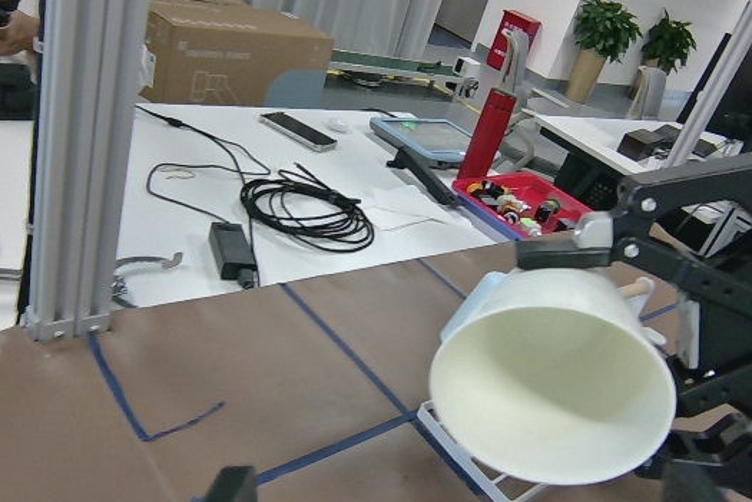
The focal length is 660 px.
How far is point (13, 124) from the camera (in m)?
1.06
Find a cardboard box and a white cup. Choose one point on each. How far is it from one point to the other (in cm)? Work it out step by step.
Cardboard box: at (221, 50), depth: about 290.6 cm
White cup: at (552, 387), depth: about 30.0 cm
Gap in the image plane: about 127.2 cm
Depth gap = 290.6 - 30.0 = 260.6 cm
Distance = sqrt(gap in the image plane^2 + depth gap^2) = sqrt(127.2^2 + 260.6^2) = 290.0 cm
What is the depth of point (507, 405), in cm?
29.6
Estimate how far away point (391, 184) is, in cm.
135.5
